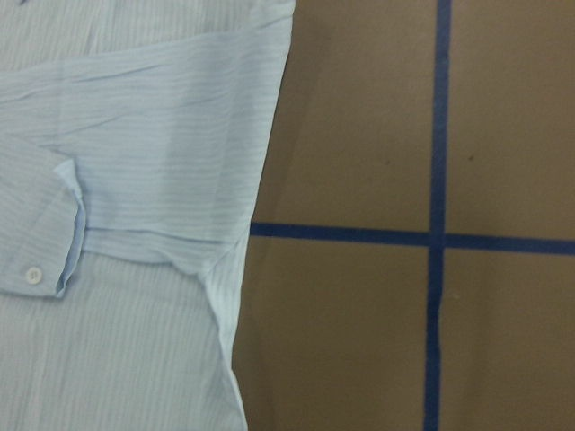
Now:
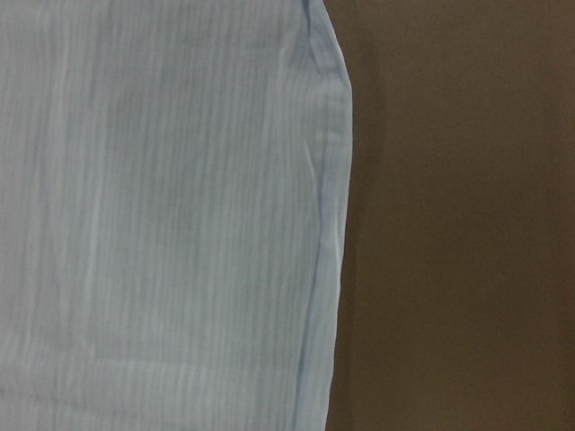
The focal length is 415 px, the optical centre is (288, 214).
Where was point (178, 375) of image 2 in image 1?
out of view
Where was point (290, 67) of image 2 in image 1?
[205, 400]
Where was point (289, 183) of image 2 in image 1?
out of view
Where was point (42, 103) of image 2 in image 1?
[21, 398]
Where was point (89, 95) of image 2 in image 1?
[56, 397]
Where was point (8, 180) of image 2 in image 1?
out of view
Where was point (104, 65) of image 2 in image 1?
[69, 375]
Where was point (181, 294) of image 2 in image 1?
out of view
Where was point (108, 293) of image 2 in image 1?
out of view
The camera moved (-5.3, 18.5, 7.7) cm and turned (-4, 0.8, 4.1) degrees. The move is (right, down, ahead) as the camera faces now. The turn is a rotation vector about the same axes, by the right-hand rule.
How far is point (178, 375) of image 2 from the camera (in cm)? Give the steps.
Match in image 1: out of view, so can't triangulate
Depth by eye ~ 21.5 cm
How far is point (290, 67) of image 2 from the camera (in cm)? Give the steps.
Match in image 1: (205, 400)
Lens distortion: small
Corrected for the turn = (205, 400) rotated by (4, -0.8, -4.1) degrees = (214, 372)
Shift in y = 372 - 67 = 305 px
Pixels from centre = 372 - 214 = 158 px
Depth = (focal length * move down - pixels from centre * move ahead) / shift = (415 * 18.5 - 158 * 7.7) / 305 = (7677.5 - 1216.6) / 305 = 6460.9 / 305 = 21.2 cm
